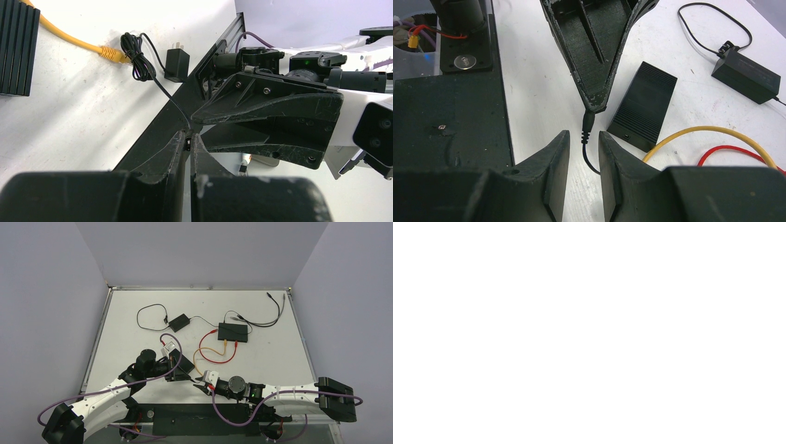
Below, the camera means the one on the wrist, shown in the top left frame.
The wall plug at [176, 64] is it farther from camera than pixel [232, 151]? Answer yes or no. Answer: Yes.
Please determine whether pixel [120, 167] is closer to the camera than the loose yellow plug at [108, 53]. Answer yes or no. Answer: No.
distance from camera to pixel [172, 145]? Roughly is fine. Reply in plain English. Answer: The camera is 113 millimetres from pixel [172, 145].
Looking at this photo, what's the depth of pixel [164, 31]? Roughly is fine. Reply in plain English. Answer: I'd estimate 322 millimetres.
whats closer to the camera pixel [271, 19] or pixel [14, 27]
Reply in plain English. Answer: Pixel [14, 27] is closer.
